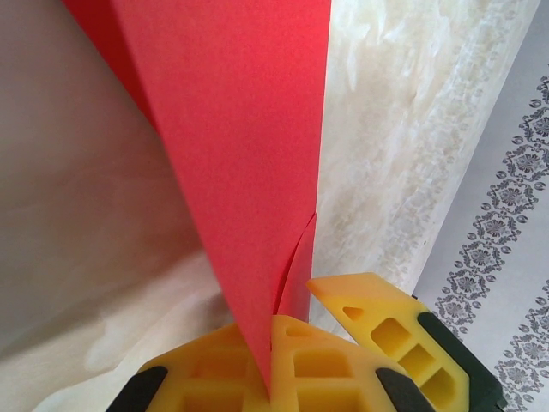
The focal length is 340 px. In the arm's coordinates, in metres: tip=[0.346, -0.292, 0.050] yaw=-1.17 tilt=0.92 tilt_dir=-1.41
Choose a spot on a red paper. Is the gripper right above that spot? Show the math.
Red paper: at (224, 73)
Going straight down, the gripper lands at: (192, 275)
Offset right in the picture ~ 0.009 m
Offset up in the picture ~ 0.064 m
Picture right, in the arm's axes = (cos(yaw), sin(yaw)) = (cos(-1.17), sin(-1.17)) = (0.390, -0.921)
Picture up, in the arm's axes = (-sin(yaw), cos(yaw)) = (0.921, 0.390)
Move = offset right * picture right + offset up * picture up = 0.009 * (0.390, -0.921) + 0.064 * (0.921, 0.390) = (0.062, 0.017) m
New position = tip + move = (0.346, -0.292) + (0.062, 0.017) = (0.408, -0.275) m
Length of the move = sqrt(0.062**2 + 0.017**2) = 0.064 m
Lined up (within 0.02 m)? 0.064 >= 0.02, so no
